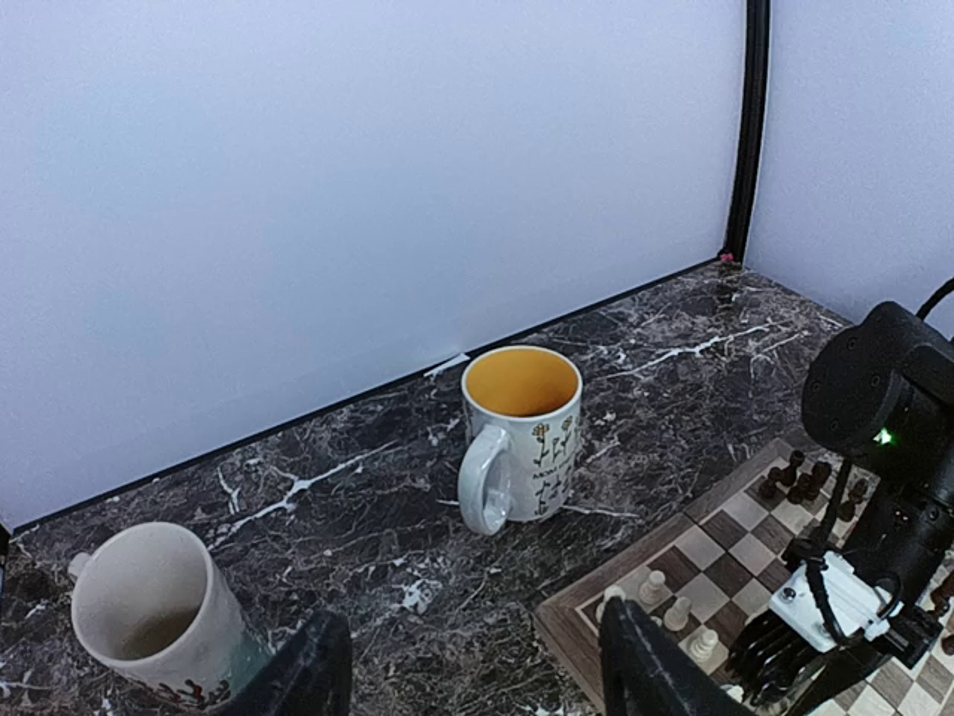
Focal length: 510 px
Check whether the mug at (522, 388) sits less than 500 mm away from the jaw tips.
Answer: Yep
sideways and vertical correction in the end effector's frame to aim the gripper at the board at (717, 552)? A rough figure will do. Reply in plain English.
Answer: The alignment correction needed for the board at (717, 552) in the gripper frame is 184 mm to the right and 178 mm down.
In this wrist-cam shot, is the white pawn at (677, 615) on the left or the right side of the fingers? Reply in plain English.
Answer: Relative to my fingers, the white pawn at (677, 615) is on my right.
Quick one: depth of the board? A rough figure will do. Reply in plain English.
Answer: The z-distance from the camera to the board is 330 mm.
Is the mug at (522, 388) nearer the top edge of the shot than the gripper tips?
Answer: Yep.
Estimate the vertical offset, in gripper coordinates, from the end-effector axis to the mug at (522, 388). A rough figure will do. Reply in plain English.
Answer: The TCP, moving up or down in the gripper's own frame to center on the mug at (522, 388), needs to go 99 mm down.
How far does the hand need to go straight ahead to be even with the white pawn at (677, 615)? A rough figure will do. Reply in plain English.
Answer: For the fingertips to be even with the white pawn at (677, 615), the arm must advance 130 mm.
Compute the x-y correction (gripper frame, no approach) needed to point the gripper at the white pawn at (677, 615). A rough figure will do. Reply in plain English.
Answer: The in-plane displacement from the gripper axis to the white pawn at (677, 615) amounts to 134 mm to the right and 178 mm down.
